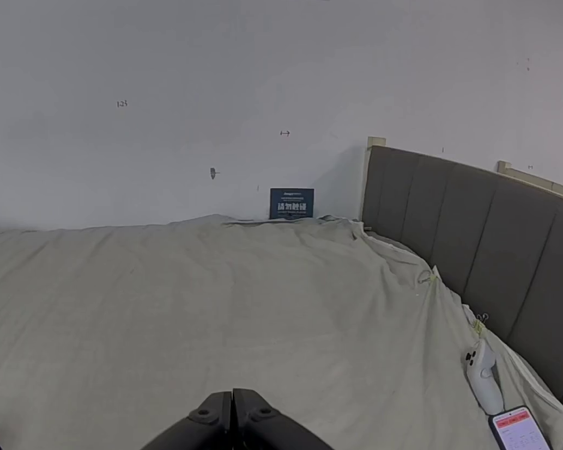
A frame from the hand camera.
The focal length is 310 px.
**Where along the depth axis is pixel (289,426), counting from the camera? (in centimetres)**
7.2

**I want to know how far pixel (501,276) is from the camera. (in centimetres)**
50.0

**Depth order question: does pixel (481,174) come after pixel (346,386) going away from the camera?**
yes

**What distance is there between pixel (346,386) and pixel (289,426)? (in centimetres)**
39.4

